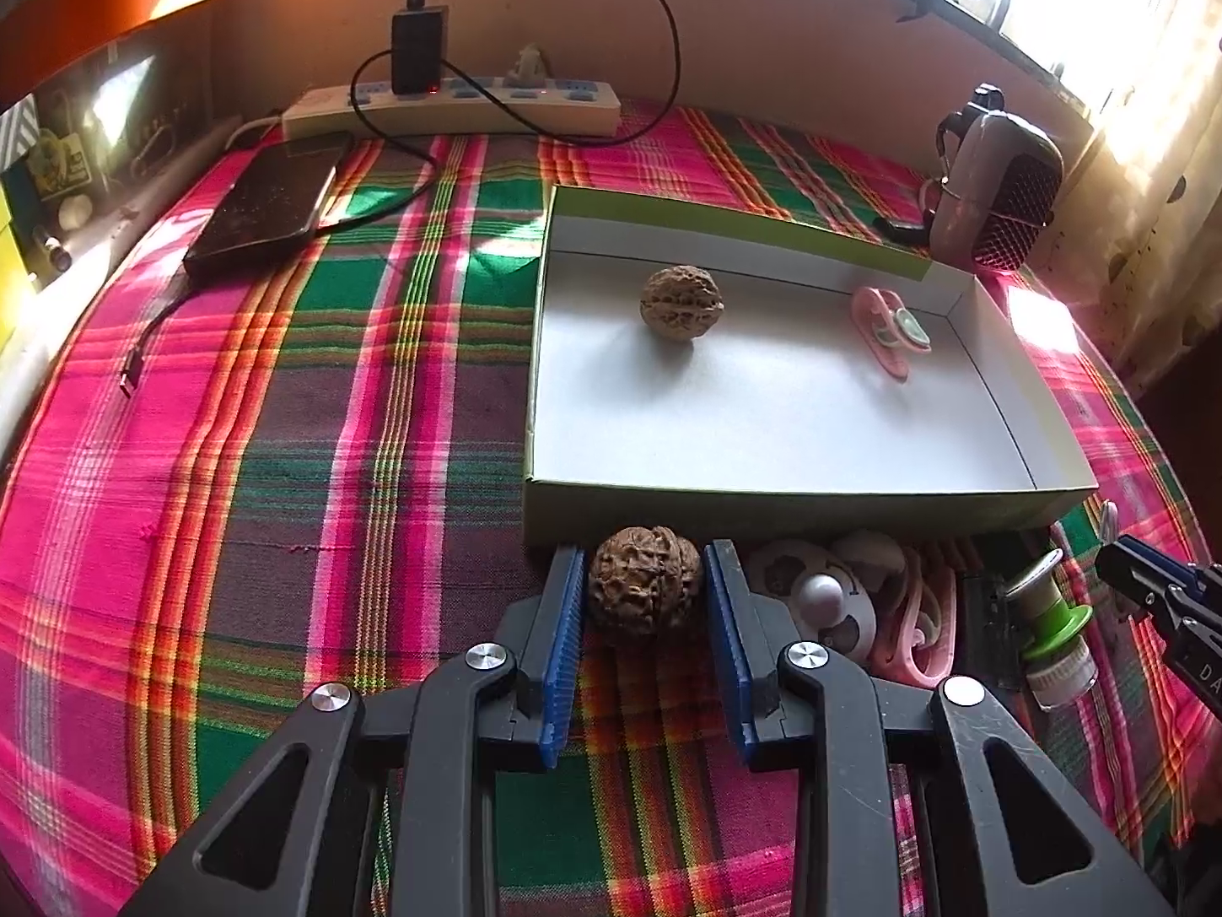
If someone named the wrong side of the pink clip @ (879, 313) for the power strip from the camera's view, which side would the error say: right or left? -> Right.
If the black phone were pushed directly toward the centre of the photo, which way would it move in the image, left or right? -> Right.
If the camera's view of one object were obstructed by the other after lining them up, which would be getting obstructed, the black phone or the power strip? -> The power strip.
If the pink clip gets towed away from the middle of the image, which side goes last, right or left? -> Left.
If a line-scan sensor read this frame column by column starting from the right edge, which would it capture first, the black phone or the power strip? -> The power strip.
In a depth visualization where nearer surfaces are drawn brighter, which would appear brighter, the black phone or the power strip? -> The black phone.
